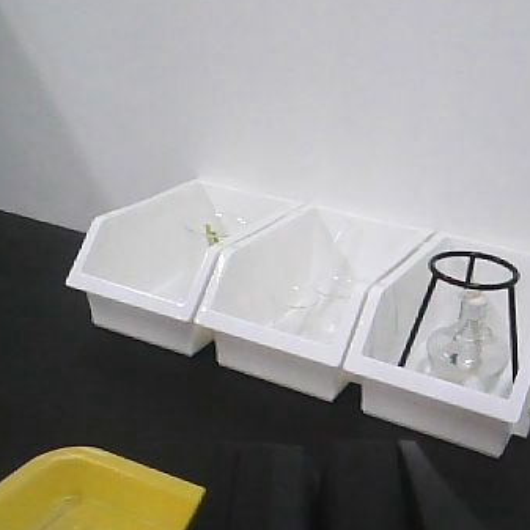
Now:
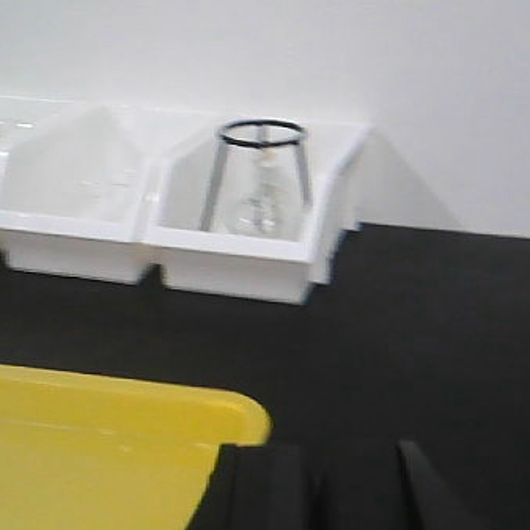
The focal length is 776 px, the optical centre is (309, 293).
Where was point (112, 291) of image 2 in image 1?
[310, 406]
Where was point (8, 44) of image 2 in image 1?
[240, 142]
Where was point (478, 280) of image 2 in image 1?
out of view
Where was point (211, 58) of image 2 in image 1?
[429, 179]
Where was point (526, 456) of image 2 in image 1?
out of view
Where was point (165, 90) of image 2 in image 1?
[379, 202]
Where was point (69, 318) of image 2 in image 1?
[268, 435]
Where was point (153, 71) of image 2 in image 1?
[370, 183]
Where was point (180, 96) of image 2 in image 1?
[392, 210]
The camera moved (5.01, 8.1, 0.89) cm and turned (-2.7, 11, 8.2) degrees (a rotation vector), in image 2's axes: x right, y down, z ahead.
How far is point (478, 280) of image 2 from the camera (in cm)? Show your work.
In image 1: out of view, so can't triangulate
Depth by eye ≈ 69.0 cm
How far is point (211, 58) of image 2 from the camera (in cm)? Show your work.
In image 1: (429, 179)
Lens distortion: small
With the camera's turn undone = (429, 179) rotated by (2.7, -11, -8.2) degrees = (260, 137)
Disparity in y = 137 - 58 = 79 px
Pixels from centre = 137 - 293 = -156 px
Depth = (focal length × move down - pixels from centre × move ahead) / disparity = (776 × 8.1 - (-156) × 0.89) / 79 = (6285.6 - (-138.84)) / 79 = 6424.44 / 79 = 81.3 cm
